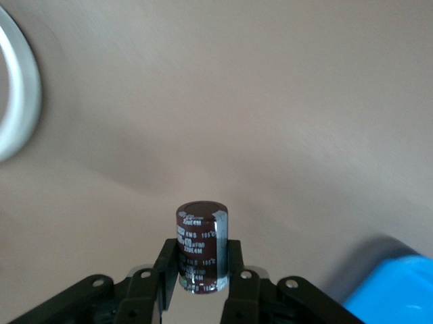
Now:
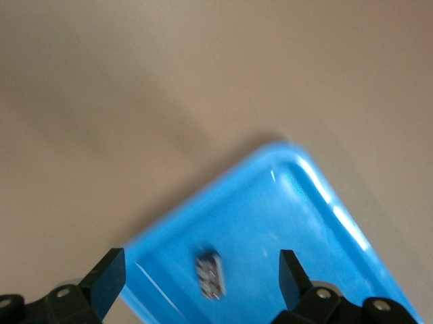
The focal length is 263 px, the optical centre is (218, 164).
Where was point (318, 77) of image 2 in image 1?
[416, 174]
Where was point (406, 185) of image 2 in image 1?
out of view
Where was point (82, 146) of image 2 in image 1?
[199, 311]
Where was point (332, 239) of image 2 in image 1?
out of view
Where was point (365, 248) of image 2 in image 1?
out of view
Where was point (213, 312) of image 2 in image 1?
out of view
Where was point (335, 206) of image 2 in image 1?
out of view
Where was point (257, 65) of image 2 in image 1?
[350, 186]
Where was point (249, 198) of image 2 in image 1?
[375, 303]
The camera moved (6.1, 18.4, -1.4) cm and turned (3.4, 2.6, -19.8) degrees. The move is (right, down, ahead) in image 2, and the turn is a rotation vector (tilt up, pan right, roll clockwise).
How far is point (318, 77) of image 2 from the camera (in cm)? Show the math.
Same point in image 1: (416, 174)
Lens distortion: small
Corrected for the turn = (416, 174) rotated by (-3.4, -2.6, 19.8) degrees = (383, 252)
Parallax in y = 252 − 77 = 175 px
Pixels from centre = 252 − 164 = 88 px
Depth = (focal length × move down − pixels from centre × move ahead) / parallax = (263 × 18.4 − 88 × (-1.4)) / 175 = (4839.2 − (-123.2)) / 175 = 4962.4 / 175 = 28.4 cm
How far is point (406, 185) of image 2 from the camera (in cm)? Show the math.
Same point in image 1: out of view, so can't triangulate
Depth ≈ 30.2 cm
